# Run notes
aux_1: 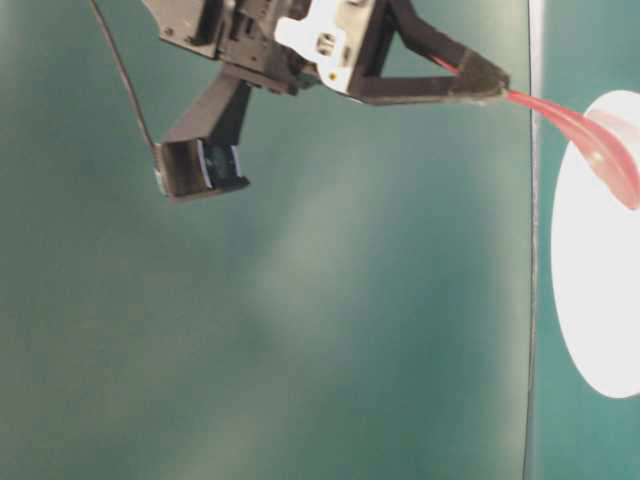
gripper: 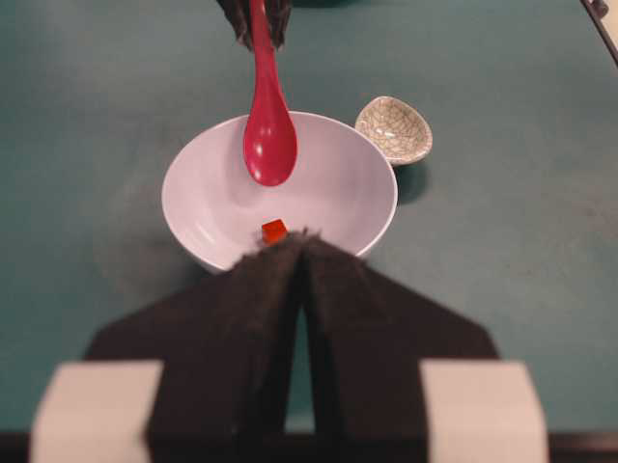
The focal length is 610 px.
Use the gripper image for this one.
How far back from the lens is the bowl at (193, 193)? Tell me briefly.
Close to 0.372 meters.

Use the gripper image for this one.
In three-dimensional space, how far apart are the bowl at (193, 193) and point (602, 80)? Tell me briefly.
Around 0.364 meters.

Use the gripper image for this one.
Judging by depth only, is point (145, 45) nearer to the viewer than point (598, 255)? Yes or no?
no

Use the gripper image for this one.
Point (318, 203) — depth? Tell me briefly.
0.401 meters or so.

